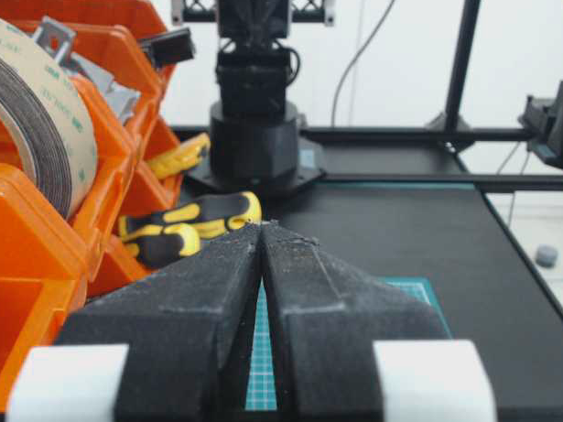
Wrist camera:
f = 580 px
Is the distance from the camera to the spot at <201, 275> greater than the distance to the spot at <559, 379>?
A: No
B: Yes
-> A: No
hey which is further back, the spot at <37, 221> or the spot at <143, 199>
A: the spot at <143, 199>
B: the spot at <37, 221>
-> A: the spot at <143, 199>
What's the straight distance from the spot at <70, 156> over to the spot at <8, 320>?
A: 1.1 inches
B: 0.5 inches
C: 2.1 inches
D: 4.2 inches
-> D: 4.2 inches
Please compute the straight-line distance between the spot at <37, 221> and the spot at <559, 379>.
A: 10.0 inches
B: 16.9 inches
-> B: 16.9 inches
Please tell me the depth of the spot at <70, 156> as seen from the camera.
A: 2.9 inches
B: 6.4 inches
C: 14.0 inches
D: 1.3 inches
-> C: 14.0 inches
